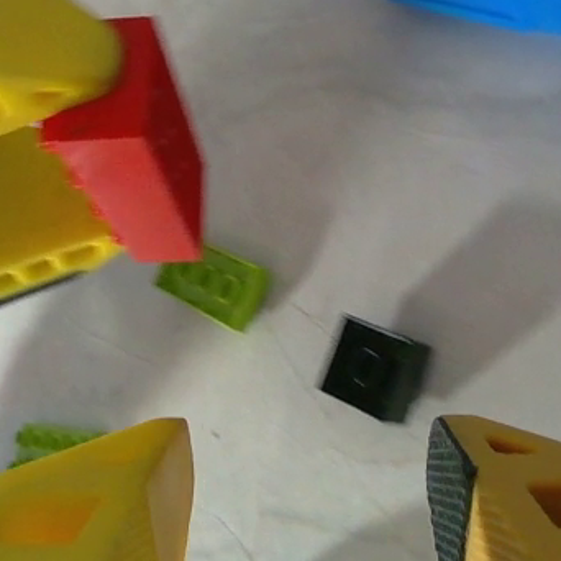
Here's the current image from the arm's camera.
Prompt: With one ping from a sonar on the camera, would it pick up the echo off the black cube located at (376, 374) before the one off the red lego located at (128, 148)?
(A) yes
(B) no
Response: (B) no

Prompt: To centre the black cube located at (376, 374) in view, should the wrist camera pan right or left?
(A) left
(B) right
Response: (B) right

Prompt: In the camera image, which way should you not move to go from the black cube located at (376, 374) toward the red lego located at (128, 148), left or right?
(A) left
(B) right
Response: (B) right

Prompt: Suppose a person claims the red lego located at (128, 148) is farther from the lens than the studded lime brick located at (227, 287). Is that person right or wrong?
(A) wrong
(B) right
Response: (A) wrong

